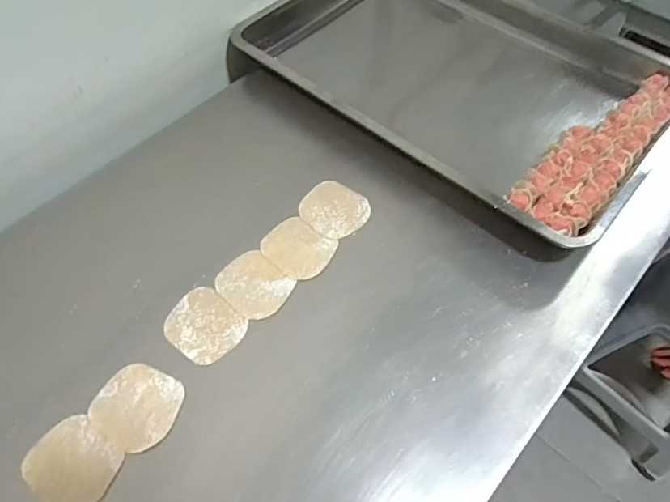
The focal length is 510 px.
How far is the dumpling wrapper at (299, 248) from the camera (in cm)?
60.1
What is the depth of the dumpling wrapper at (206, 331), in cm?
54.9
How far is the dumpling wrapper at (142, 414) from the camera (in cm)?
50.5
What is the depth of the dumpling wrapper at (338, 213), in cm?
63.6
